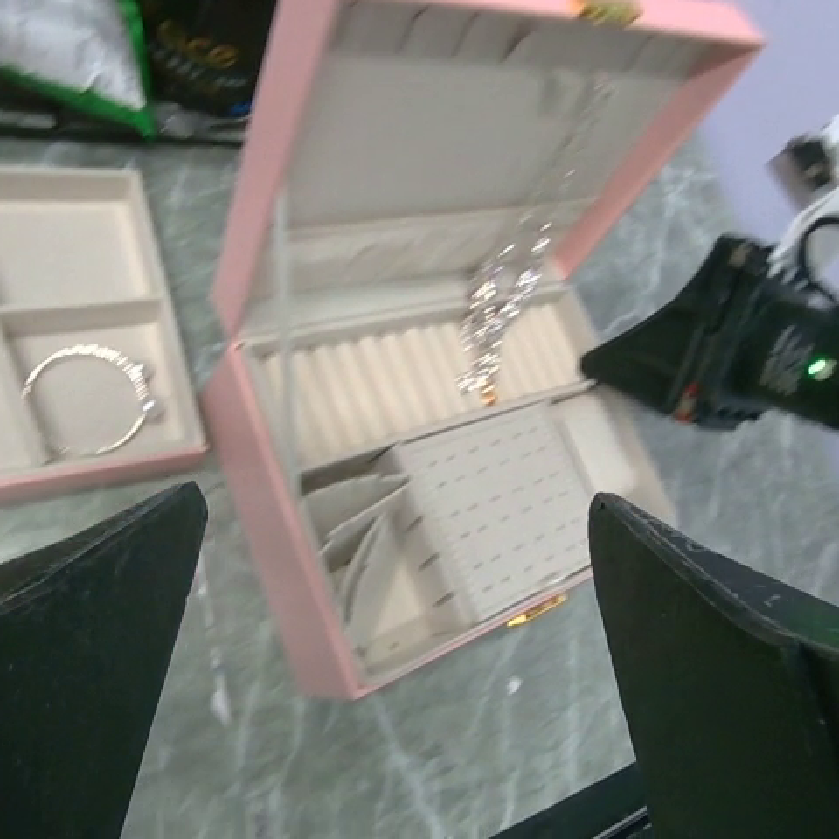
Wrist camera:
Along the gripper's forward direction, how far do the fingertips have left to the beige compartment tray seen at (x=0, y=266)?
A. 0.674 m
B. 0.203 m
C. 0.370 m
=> B.
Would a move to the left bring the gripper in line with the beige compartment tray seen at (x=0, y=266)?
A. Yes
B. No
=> A.
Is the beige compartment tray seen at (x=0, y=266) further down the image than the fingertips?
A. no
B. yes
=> A.
